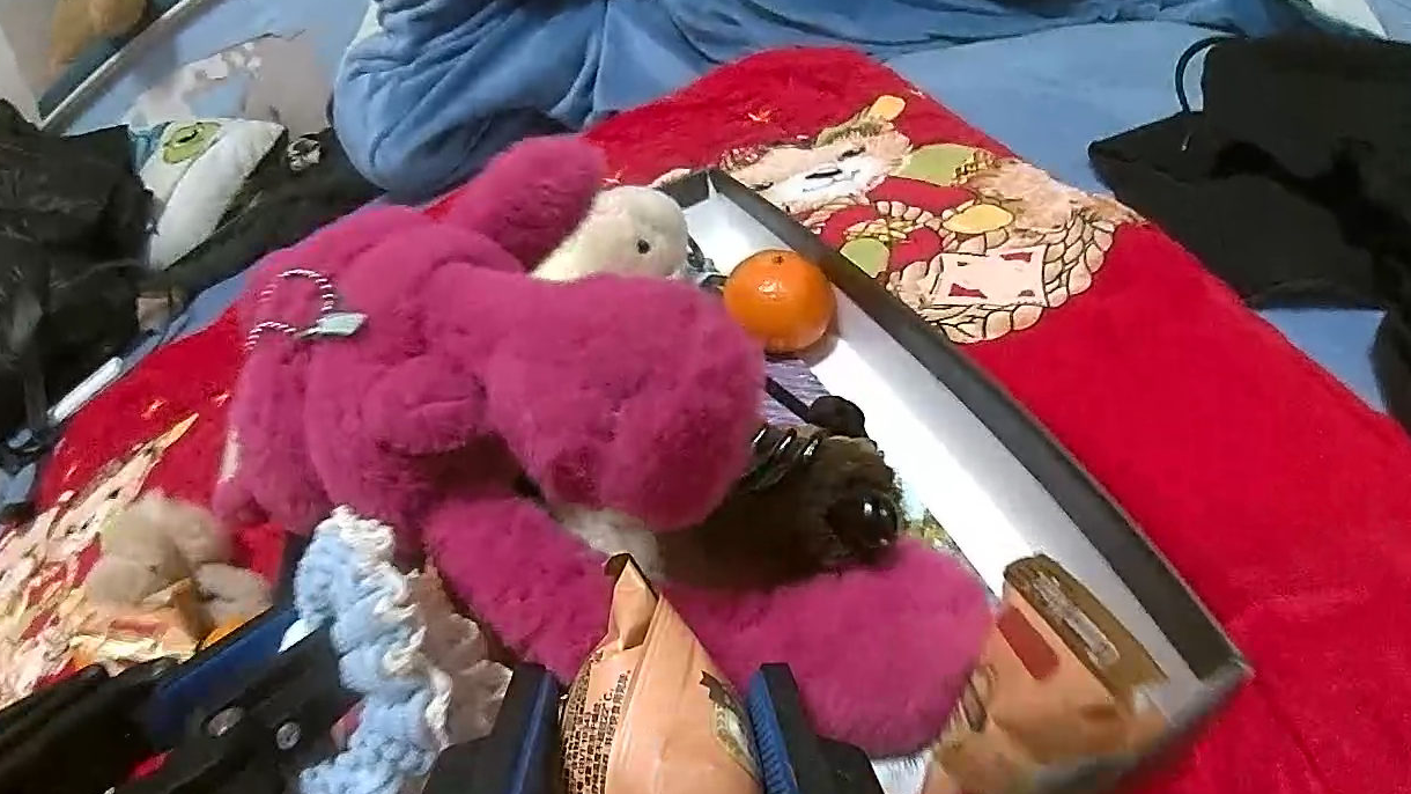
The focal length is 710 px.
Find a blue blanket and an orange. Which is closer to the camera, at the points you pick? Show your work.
Blue blanket: pixel (501, 36), depth ≈ 63.1 cm
Orange: pixel (777, 292), depth ≈ 23.0 cm
Depths: 23.0 < 63.1
Closer: orange
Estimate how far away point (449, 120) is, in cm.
63.2
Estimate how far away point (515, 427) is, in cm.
12.2
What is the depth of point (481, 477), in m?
0.14
